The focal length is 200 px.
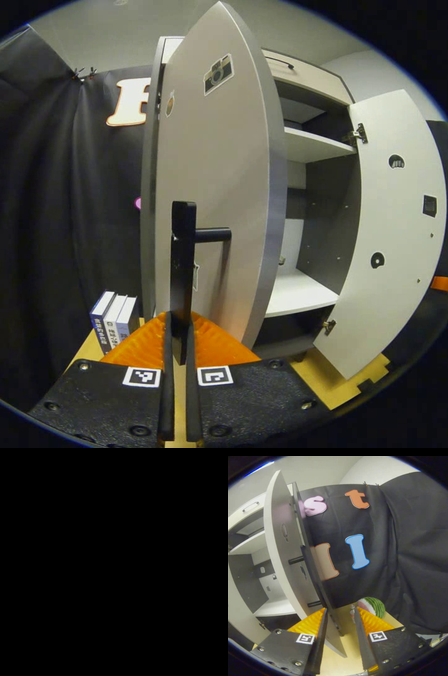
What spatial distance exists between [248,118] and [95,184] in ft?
2.449

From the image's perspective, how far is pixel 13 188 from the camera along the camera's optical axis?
343mm

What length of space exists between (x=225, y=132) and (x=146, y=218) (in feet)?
0.745

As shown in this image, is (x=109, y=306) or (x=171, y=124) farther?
(x=109, y=306)

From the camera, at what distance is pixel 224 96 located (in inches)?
4.87

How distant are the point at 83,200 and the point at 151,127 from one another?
0.571m

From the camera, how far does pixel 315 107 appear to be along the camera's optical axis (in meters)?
0.437

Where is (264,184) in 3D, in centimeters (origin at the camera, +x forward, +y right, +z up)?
(10.1, 2.2, 2.3)

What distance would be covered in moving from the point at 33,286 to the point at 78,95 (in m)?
0.961

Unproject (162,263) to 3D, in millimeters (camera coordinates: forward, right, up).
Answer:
(283, -91, -68)

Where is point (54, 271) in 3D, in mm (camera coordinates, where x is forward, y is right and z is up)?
(529, -628, -212)

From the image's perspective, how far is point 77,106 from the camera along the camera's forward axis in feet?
1.818

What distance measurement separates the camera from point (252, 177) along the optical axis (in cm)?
11.0

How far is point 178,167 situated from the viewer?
0.214 m

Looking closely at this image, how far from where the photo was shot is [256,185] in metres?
0.107

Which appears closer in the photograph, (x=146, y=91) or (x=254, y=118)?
(x=254, y=118)

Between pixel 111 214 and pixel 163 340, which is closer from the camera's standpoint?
pixel 163 340

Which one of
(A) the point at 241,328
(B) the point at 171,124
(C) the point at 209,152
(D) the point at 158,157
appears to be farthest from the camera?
(D) the point at 158,157

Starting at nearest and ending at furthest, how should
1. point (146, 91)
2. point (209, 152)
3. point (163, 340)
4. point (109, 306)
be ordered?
point (163, 340), point (209, 152), point (109, 306), point (146, 91)

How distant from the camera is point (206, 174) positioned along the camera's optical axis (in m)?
0.157

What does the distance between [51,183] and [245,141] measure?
757 millimetres

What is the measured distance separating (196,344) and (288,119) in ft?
2.397

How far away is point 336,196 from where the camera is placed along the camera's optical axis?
487mm
